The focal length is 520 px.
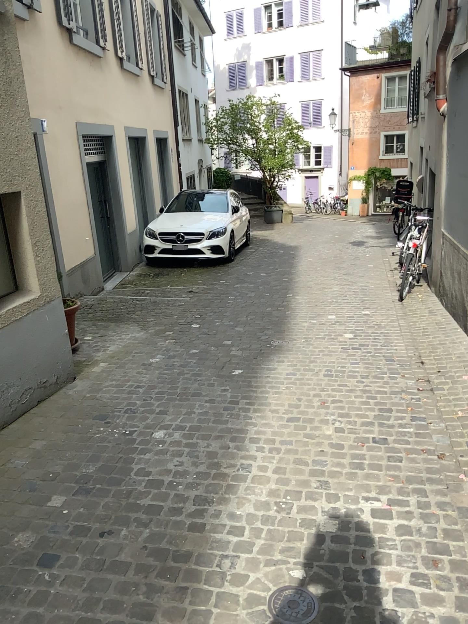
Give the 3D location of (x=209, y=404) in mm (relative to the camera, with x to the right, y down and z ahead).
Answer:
(-163, 697, 3629)

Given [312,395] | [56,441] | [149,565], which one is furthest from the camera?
[312,395]

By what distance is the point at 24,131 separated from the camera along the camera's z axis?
3.45 m

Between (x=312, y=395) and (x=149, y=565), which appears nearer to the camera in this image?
(x=149, y=565)

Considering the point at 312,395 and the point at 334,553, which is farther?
the point at 312,395

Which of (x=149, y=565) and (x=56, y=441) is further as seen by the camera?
(x=56, y=441)

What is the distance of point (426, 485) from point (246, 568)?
3.49 ft

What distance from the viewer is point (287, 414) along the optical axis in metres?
3.44

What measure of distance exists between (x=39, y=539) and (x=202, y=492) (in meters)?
0.78

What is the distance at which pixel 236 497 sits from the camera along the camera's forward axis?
2.56m

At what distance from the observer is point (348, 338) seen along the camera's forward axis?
4.99 meters

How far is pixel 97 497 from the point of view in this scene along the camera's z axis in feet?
8.52

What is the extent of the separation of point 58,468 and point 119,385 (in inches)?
47.5

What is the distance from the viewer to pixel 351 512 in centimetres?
242

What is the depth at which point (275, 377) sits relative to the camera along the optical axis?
4.10 m

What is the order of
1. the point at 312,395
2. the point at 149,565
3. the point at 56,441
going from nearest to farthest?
the point at 149,565 < the point at 56,441 < the point at 312,395

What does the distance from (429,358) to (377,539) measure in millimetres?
2402

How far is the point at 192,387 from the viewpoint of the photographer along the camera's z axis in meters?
3.94

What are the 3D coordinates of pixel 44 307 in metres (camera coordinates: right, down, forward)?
(-1.42, 0.01, 3.88)

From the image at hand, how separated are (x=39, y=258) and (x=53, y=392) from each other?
1.02 meters

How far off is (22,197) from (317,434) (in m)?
2.54

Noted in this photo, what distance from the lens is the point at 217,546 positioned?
223 cm

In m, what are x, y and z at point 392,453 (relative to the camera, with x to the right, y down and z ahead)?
(0.90, 0.83, 2.91)
